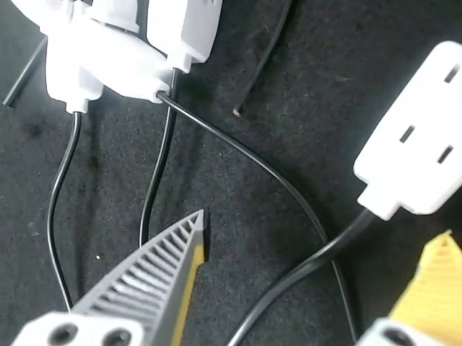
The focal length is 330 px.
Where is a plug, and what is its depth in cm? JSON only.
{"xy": [182, 25], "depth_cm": 13.9}
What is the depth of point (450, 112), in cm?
10.2
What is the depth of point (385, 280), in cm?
12.1
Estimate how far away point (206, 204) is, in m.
0.154
